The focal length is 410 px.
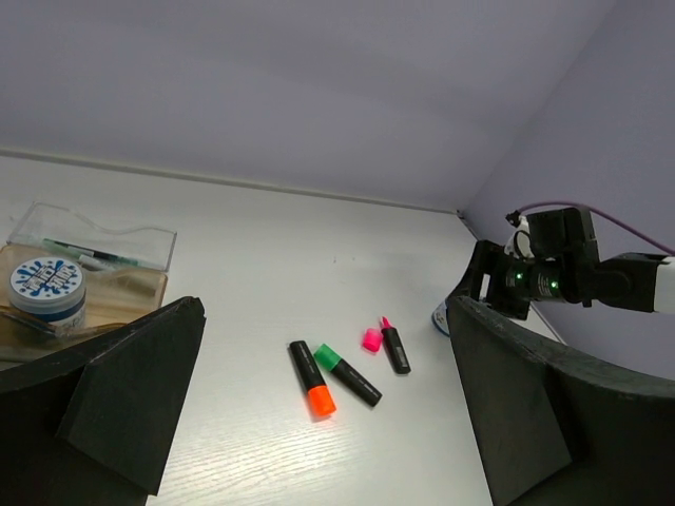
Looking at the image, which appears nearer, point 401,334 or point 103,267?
point 103,267

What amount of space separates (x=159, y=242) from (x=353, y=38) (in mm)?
453

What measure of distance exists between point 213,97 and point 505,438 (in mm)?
690

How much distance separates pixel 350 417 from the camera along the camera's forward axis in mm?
514

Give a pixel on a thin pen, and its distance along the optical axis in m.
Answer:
[89,255], 0.516 m

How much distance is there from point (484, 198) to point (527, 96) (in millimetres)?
270

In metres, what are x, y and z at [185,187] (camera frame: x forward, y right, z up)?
(0.703, -0.266, 0.123)

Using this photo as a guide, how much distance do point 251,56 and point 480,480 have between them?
69.2cm

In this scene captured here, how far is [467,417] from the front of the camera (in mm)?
592

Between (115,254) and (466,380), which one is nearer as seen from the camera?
(466,380)

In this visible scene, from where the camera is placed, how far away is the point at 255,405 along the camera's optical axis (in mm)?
474

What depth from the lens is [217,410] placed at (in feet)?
1.478

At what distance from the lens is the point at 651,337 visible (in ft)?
2.492

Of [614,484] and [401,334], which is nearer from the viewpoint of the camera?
[614,484]

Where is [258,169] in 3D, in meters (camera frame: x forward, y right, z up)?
(0.795, -0.157, 0.173)

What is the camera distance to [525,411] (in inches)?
3.50

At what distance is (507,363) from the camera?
98 millimetres

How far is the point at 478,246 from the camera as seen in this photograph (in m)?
0.621
